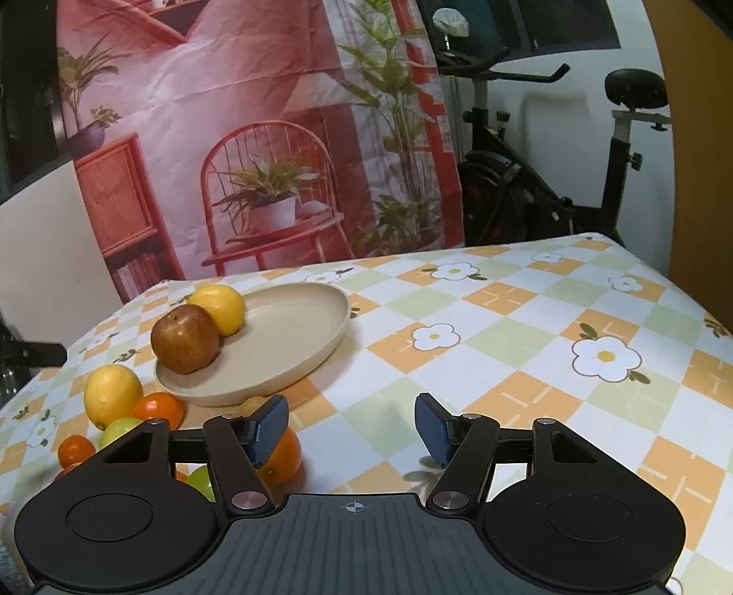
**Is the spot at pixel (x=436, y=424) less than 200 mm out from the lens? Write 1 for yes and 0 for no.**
1

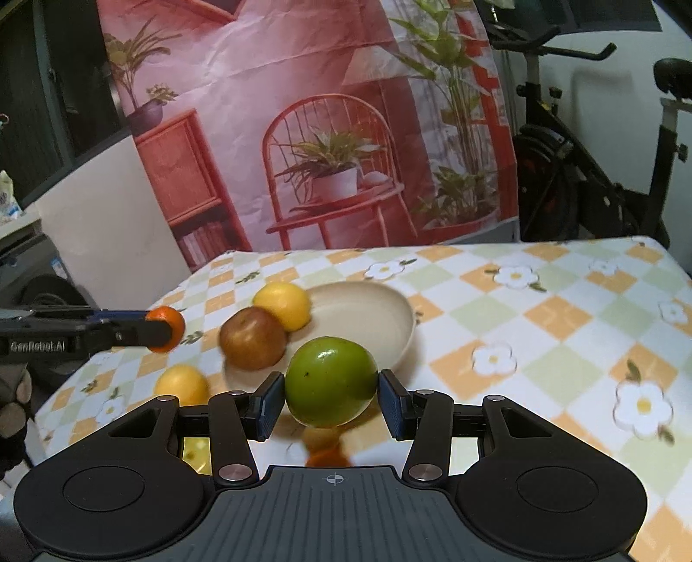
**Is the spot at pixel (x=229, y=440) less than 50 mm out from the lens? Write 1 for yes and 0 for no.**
0

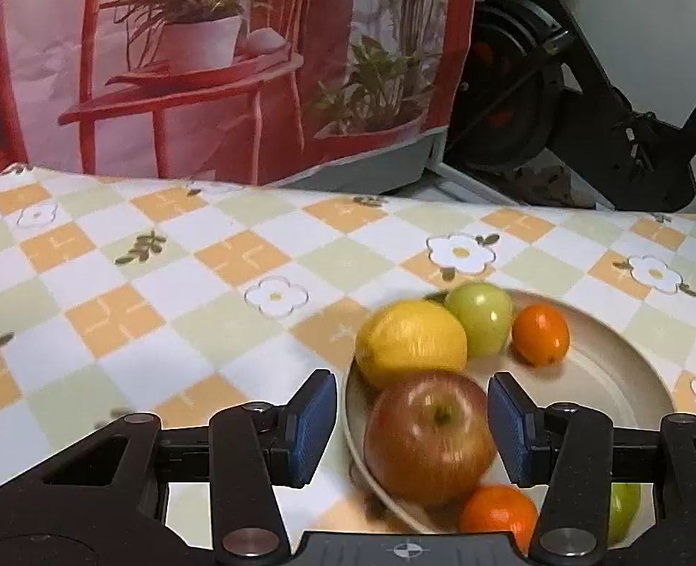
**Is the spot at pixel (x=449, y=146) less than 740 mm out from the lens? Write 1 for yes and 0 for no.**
0

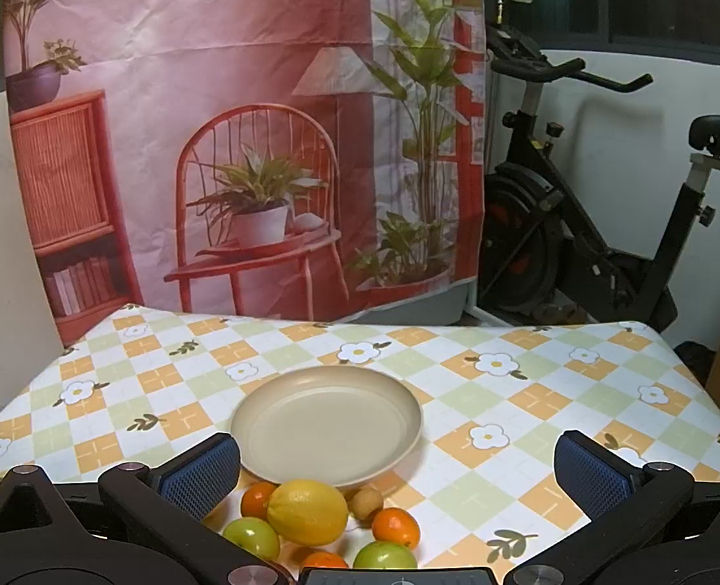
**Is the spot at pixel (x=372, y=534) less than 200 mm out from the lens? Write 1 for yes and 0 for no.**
0

